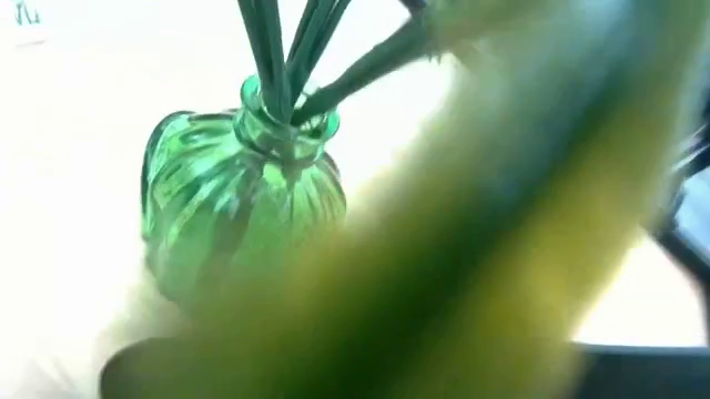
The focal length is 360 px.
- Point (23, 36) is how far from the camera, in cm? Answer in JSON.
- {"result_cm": 16.1}
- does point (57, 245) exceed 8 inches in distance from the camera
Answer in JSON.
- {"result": false}
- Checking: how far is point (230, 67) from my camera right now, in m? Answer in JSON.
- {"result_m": 0.217}
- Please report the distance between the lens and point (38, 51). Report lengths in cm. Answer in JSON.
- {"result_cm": 16.4}
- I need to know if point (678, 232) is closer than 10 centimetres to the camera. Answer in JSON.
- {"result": false}
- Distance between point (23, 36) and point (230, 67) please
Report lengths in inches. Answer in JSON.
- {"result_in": 3.6}
